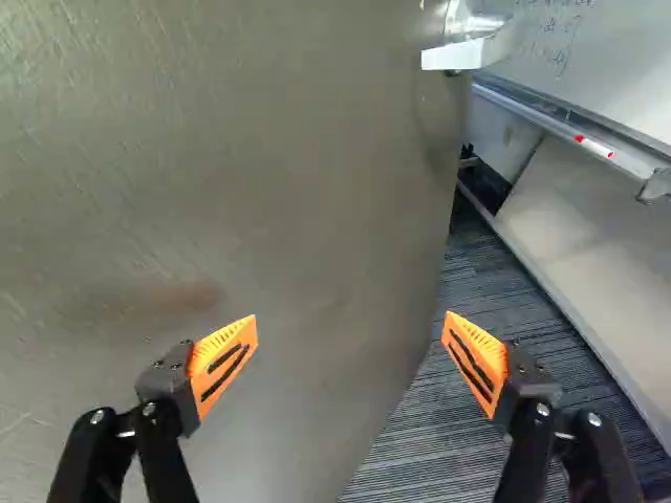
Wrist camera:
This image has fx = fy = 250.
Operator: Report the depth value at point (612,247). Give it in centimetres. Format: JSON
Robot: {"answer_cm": 83.7}
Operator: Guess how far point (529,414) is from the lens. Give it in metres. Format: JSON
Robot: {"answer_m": 0.102}
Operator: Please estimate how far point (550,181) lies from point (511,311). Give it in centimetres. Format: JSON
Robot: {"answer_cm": 57.9}
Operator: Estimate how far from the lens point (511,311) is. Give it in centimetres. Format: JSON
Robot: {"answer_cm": 108.0}
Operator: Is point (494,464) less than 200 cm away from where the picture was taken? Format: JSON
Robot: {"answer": true}
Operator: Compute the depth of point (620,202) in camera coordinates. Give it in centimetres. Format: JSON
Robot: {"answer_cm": 79.4}
